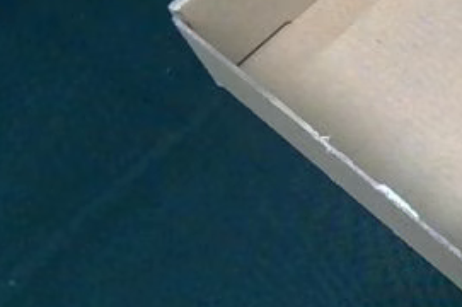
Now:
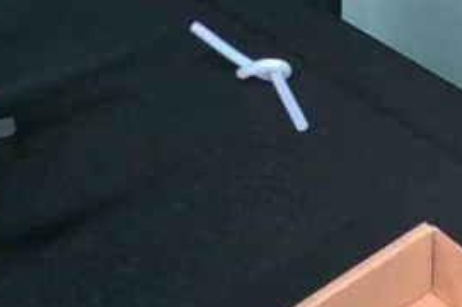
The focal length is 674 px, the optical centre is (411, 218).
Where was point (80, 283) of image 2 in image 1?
out of view
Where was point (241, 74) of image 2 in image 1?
out of view
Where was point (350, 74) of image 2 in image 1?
out of view
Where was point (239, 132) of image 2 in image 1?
out of view
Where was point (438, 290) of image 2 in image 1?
out of view
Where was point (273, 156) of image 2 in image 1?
out of view
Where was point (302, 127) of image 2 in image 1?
out of view
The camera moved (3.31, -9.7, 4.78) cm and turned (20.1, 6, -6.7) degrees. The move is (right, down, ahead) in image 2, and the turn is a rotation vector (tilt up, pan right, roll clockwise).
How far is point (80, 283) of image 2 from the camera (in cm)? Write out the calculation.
In image 1: out of view, so can't triangulate
Estimated depth ≈ 30.8 cm
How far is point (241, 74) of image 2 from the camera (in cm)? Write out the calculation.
In image 1: out of view, so can't triangulate
Estimated depth ≈ 41.8 cm
